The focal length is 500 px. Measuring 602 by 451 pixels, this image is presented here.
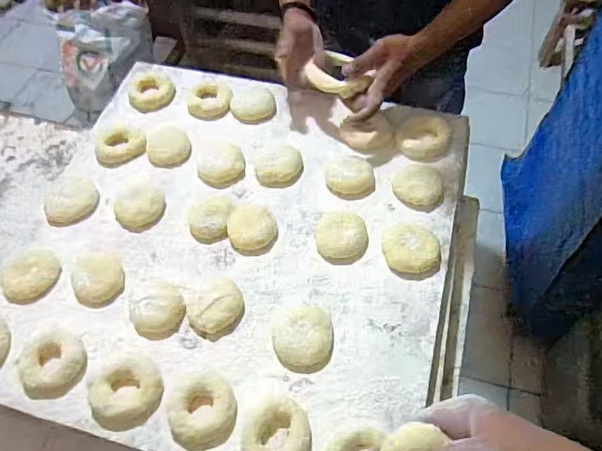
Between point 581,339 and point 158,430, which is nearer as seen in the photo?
point 158,430

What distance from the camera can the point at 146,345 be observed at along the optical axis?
619 mm

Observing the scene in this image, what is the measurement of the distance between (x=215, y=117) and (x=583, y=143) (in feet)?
2.90

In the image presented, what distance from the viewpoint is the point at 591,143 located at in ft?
3.74

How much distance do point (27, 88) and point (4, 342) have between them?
2211 mm

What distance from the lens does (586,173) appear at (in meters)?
1.15

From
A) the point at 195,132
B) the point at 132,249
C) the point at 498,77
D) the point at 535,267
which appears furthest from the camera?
the point at 498,77

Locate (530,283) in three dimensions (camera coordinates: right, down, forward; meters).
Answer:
(0.630, 0.158, 1.377)

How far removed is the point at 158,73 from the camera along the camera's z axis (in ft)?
2.91

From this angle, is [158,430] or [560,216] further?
[560,216]

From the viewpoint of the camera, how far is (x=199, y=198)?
2.388 feet

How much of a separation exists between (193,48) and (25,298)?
1591 millimetres

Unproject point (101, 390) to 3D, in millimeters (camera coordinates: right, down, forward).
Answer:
(-225, 187, 570)

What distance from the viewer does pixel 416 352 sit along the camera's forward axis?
0.59 m

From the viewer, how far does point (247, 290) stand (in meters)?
0.64

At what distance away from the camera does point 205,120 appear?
822mm

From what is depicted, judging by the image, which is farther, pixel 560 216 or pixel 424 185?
pixel 560 216

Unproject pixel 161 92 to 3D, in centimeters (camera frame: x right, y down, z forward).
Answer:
(-24.0, -23.0, 86.5)

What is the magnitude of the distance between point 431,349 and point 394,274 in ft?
0.35

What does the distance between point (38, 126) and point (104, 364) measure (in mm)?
589

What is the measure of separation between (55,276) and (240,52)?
1.57 metres

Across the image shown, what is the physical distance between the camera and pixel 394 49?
70.2 centimetres

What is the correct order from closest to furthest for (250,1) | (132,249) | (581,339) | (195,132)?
(132,249) → (195,132) → (581,339) → (250,1)
